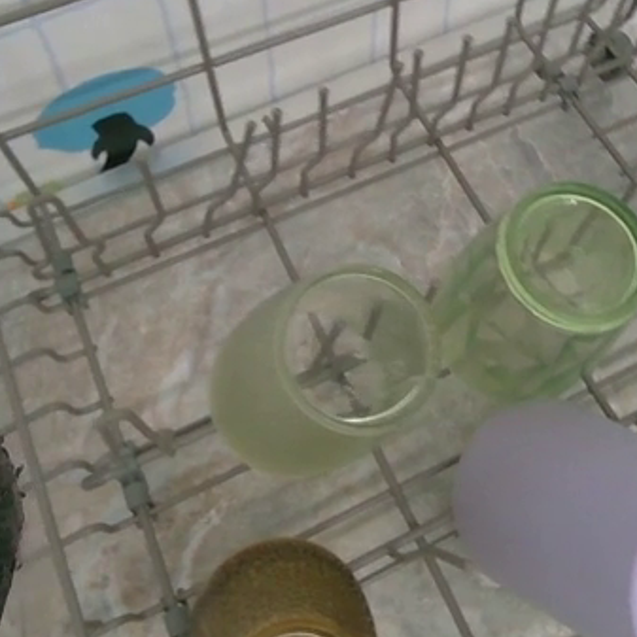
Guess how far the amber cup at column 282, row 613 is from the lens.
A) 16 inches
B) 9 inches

B) 9 inches

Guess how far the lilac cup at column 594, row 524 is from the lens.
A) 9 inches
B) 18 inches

A) 9 inches

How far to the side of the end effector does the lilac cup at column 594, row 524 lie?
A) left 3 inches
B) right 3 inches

B) right 3 inches

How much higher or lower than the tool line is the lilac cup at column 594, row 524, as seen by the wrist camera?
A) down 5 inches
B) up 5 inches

A) down 5 inches

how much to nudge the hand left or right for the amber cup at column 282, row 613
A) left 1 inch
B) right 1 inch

A) left 1 inch

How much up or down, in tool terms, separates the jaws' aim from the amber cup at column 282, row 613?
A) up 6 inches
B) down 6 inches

B) down 6 inches

